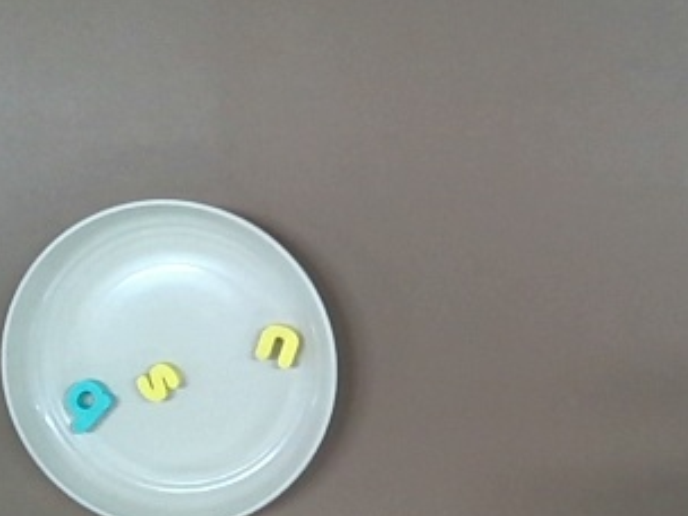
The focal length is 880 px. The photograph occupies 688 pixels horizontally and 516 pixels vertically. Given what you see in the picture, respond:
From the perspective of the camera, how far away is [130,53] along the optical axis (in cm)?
53.2

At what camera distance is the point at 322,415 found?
1.696ft

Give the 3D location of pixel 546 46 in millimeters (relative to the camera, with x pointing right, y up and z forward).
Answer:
(119, 123, 515)

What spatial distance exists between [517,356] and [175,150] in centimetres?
24.0

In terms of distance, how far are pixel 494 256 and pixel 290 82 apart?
15.9cm

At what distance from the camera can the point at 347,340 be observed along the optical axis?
0.535 meters

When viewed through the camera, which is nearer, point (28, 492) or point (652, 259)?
point (652, 259)

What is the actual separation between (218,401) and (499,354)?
174 millimetres

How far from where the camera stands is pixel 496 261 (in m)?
0.525

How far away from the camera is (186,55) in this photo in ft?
1.739

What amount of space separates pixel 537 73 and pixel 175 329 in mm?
265

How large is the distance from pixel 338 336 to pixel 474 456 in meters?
0.112

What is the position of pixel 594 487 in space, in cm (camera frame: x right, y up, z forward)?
(15.6, -14.3, 53.0)

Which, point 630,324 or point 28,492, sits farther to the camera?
point 28,492

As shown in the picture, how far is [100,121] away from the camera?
0.537 metres

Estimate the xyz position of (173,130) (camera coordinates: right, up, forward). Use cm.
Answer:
(-10.1, 7.5, 53.4)

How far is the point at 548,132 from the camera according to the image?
51.8 cm

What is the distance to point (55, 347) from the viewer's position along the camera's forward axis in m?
0.540

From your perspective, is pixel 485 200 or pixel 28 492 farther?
pixel 28 492

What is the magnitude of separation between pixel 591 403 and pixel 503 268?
0.330 ft

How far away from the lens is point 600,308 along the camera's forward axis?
20.57 inches
